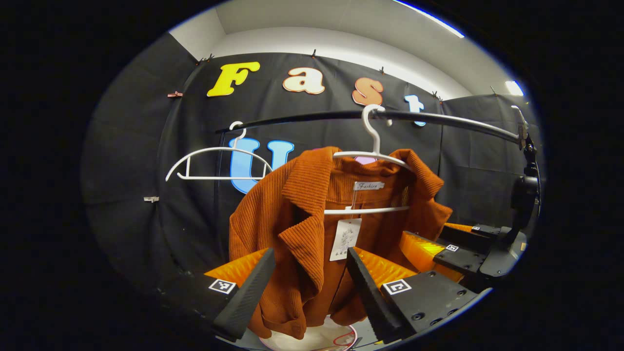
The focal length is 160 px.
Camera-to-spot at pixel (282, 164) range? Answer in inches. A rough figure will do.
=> 29 in
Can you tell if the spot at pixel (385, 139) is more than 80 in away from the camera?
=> No
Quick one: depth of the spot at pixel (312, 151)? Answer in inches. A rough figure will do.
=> 8 in
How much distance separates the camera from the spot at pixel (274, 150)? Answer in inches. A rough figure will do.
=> 29 in
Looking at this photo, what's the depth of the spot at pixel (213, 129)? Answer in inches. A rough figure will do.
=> 27 in
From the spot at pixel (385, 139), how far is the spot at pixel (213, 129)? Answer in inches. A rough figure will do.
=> 38 in
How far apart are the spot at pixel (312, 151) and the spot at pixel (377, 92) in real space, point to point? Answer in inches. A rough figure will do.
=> 36 in
